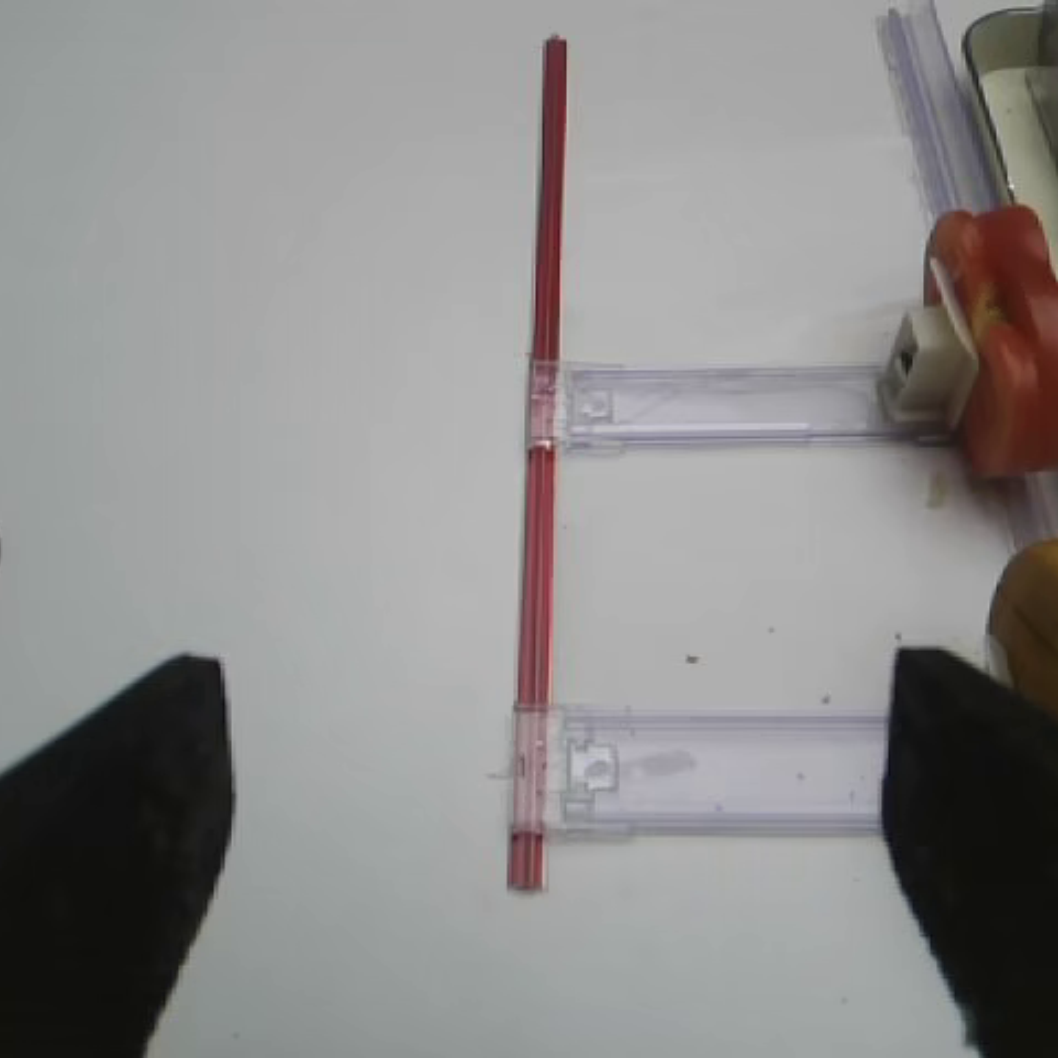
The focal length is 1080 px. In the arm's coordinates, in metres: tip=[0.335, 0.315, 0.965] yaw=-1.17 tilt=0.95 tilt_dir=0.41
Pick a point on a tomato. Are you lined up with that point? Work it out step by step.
Tomato: pixel (1012, 364)
Where the gripper would land if it went straight down: (566, 998)
Offset right in the image ≈ 0.134 m
Offset up in the image ≈ 0.158 m
Image right, in the arm's axes = (cos(yaw), sin(yaw)) = (cos(-1.17), sin(-1.17)) = (0.390, -0.921)
Image up, in the arm's axes = (-sin(yaw), cos(yaw)) = (0.921, 0.390)
Move = offset right * image right + offset up * image up = 0.134 * (0.390, -0.921) + 0.158 * (0.921, 0.390) = (0.198, -0.062) m
New position = tip + move = (0.335, 0.315) + (0.198, -0.062) = (0.533, 0.253) m
Distance to move = sqrt(0.198^2 + (-0.062)^2) = 0.207 m
Lined up (within 0.02 m)? 0.207 >= 0.02, so no
